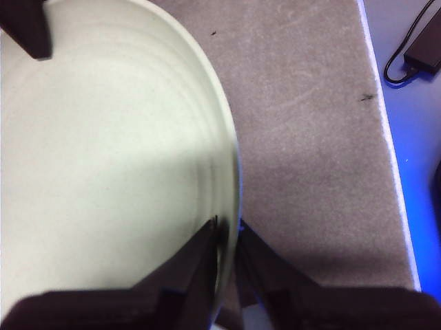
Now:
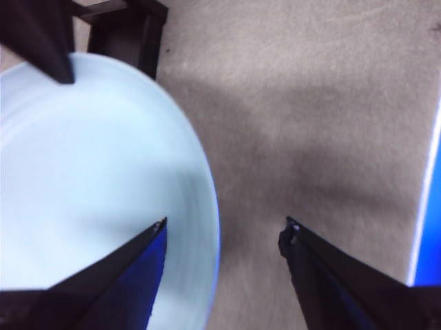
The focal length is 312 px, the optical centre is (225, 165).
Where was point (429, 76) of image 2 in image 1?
[373, 140]
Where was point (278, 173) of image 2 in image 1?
hidden
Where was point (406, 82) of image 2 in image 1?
[354, 149]
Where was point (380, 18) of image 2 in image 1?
[312, 99]
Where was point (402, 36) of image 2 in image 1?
[337, 110]
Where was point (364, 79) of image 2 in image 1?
[315, 154]
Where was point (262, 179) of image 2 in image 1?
hidden
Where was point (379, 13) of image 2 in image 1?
[310, 95]
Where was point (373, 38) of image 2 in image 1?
[312, 117]
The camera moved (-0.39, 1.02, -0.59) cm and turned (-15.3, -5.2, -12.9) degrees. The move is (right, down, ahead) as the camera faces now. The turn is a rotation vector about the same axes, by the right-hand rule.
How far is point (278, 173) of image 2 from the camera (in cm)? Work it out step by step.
In image 1: hidden, so can't triangulate
Depth by eye ≈ 24.0 cm
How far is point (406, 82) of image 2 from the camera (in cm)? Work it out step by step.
In image 1: (354, 149)
Lens distortion: small
Corrected for the turn = (354, 149) rotated by (15.3, 5.2, 12.9) degrees = (404, 96)
Parallax in y = 96 - 82 = 14 px
Pixels from centre = 96 - 165 = -69 px
Depth = (focal length × move down - pixels from centre × move ahead) / parallax = (312 × 1.02 - (-69) × (-0.59)) / 14 = (318.24 - 40.71) / 14 = 277.53 / 14 = 19.8 cm
